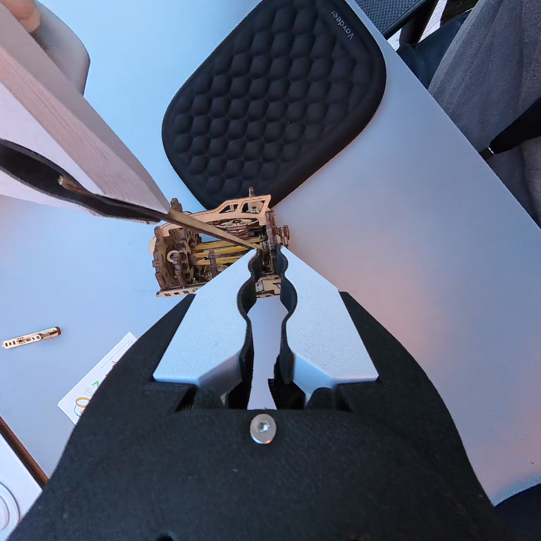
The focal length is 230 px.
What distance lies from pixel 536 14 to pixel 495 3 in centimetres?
8.1

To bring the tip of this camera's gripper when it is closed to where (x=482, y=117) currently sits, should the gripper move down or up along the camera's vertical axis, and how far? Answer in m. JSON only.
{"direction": "up", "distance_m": 0.118}

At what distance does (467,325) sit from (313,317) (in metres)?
0.188

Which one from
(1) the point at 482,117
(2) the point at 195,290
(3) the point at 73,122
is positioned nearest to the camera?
(3) the point at 73,122

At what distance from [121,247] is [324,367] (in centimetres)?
24.7

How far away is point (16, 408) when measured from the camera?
0.929 feet

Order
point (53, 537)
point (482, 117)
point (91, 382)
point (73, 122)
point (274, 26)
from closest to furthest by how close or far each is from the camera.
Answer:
point (53, 537) → point (73, 122) → point (274, 26) → point (482, 117) → point (91, 382)

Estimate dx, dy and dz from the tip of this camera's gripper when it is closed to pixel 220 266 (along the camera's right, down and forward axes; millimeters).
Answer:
(-33, 12, 0)

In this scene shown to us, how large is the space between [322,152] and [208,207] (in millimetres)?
106

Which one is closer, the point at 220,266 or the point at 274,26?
the point at 220,266

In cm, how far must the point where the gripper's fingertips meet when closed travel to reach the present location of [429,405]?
11.4

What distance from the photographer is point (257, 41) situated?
17.7cm

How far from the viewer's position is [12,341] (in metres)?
0.268

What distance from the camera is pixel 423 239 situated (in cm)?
19.1

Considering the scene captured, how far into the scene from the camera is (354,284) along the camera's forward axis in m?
0.204

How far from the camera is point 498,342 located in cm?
19.0

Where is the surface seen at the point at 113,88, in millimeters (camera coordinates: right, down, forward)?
(-152, -175, 219)

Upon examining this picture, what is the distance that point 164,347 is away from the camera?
0.073 metres

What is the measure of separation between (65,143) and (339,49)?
19.9 cm

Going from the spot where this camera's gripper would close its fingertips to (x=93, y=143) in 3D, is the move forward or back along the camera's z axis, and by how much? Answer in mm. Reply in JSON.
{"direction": "back", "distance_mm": 82}

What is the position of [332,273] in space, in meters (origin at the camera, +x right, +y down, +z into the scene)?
(0.057, 0.003, 0.206)

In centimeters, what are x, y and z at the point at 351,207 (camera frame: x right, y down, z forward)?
(7.1, -5.5, 19.7)

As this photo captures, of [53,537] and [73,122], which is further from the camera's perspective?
[73,122]

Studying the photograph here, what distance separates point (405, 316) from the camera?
19.9cm

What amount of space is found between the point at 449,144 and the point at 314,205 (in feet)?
0.372

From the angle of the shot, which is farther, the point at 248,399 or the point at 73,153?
the point at 248,399

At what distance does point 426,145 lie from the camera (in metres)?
0.183
